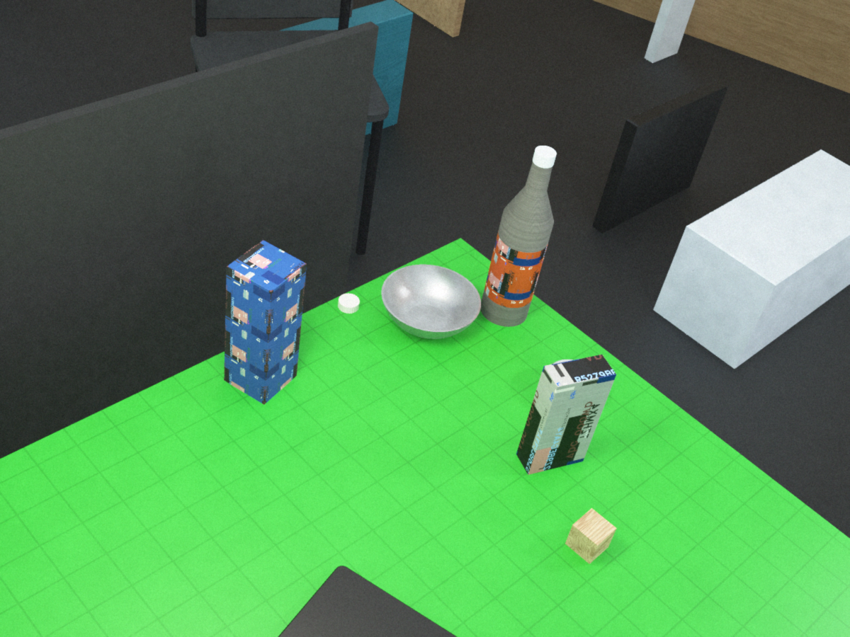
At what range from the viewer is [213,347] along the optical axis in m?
1.944

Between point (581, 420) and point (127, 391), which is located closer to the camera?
point (581, 420)

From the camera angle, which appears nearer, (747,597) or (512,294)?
(747,597)

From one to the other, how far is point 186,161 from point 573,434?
728 millimetres

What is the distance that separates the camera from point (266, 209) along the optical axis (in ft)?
5.968

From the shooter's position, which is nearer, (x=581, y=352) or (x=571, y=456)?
(x=571, y=456)

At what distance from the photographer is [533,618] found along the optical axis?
1258mm

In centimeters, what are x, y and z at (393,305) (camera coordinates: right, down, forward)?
(-4.8, -2.0, 160.9)

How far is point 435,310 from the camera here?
1633mm

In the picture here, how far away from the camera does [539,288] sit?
9.502 ft

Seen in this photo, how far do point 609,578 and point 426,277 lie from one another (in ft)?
1.837

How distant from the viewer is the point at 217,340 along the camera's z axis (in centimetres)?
194.2

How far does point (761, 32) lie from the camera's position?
4057 millimetres

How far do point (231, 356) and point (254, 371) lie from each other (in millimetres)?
39

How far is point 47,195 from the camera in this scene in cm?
147.6

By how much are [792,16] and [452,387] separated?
305.9 cm

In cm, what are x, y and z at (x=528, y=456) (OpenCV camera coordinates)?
(13.9, 18.6, 141.1)
